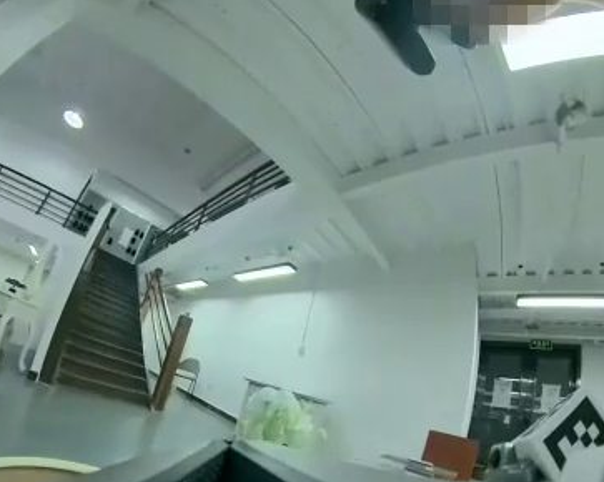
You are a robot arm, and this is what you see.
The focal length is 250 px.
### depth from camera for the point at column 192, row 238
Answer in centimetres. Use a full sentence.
Relative to the camera, the point at column 192, row 238 sits at a depth of 386.9 cm.

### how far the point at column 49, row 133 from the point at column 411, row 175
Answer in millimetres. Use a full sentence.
The straight-line distance between the point at column 49, row 133 and the point at column 411, row 175 is 7361 mm.

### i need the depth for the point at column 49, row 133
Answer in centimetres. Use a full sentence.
The camera sees the point at column 49, row 133 at a depth of 423.5 cm.

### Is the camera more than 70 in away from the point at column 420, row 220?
yes

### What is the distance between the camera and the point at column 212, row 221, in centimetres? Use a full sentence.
The point at column 212, row 221 sits 363.0 cm from the camera.

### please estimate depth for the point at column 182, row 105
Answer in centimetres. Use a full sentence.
Relative to the camera, the point at column 182, row 105 sits at a depth of 476.9 cm.

